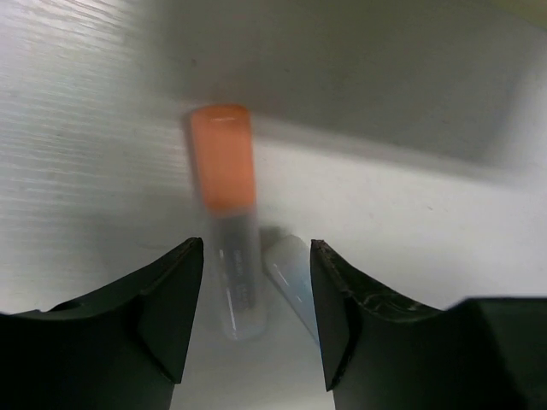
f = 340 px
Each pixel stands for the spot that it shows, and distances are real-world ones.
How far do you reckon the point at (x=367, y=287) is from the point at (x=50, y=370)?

7.1 centimetres

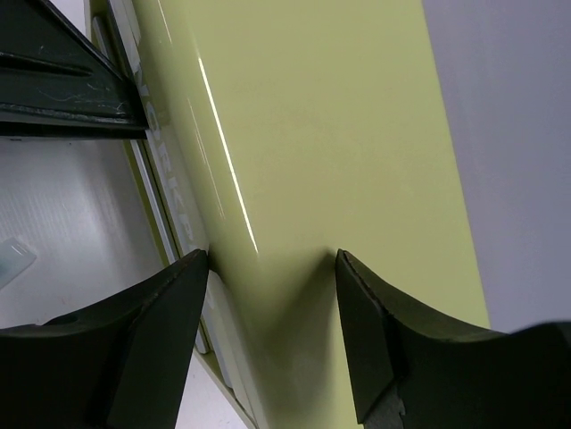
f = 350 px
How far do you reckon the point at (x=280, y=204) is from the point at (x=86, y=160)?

22.2 centimetres

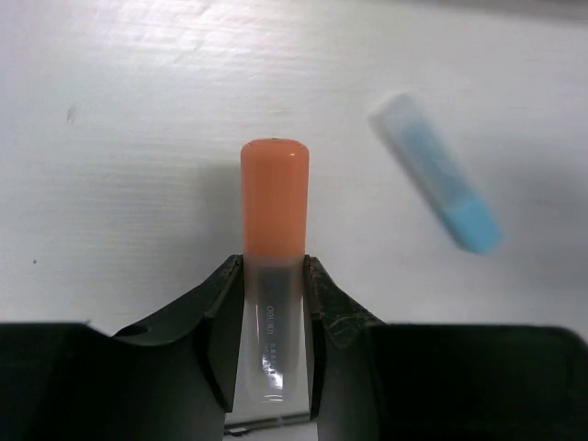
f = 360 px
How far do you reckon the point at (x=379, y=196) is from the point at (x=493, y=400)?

19.6 centimetres

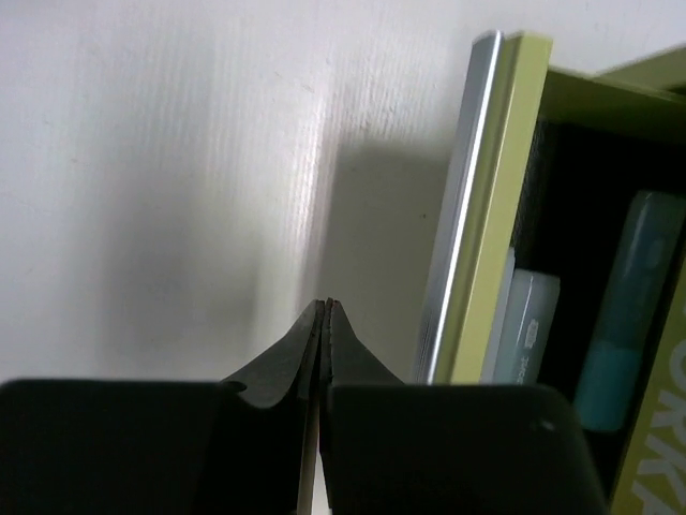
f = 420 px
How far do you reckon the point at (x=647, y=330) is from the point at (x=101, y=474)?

18.9 centimetres

